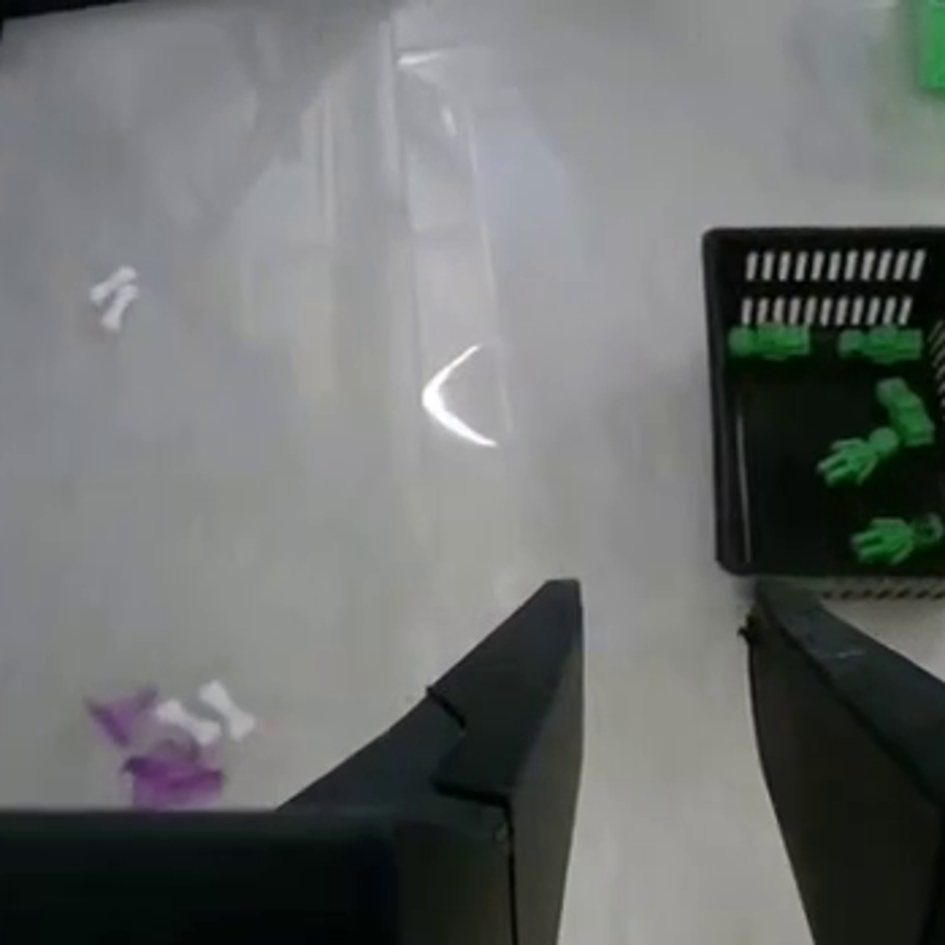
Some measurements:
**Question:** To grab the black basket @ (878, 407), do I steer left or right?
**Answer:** right

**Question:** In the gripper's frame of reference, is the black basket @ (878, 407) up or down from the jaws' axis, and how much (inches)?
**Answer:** down: 2 in

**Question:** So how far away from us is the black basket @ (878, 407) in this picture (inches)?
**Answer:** 15 in

